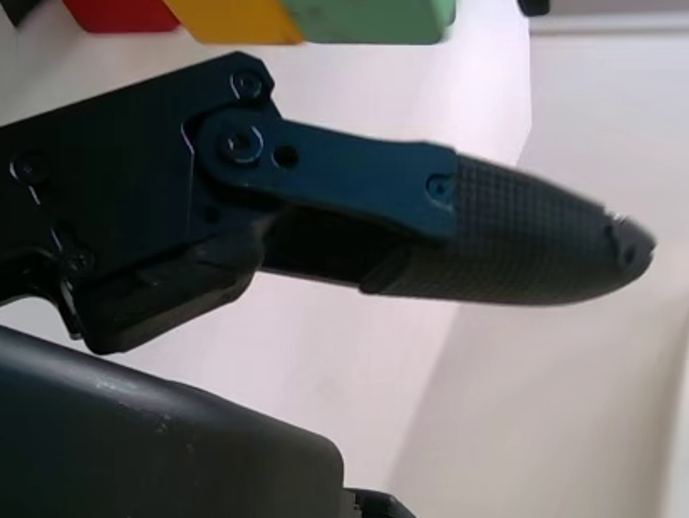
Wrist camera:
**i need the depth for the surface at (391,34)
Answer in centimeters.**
20.1 cm

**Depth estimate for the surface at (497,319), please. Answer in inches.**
40.4 in

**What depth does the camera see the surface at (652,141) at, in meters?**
1.153 m

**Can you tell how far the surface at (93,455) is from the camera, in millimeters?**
60 mm

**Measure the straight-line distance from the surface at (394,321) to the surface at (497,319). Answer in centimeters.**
48.4 cm

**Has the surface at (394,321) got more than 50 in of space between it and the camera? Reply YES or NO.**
NO

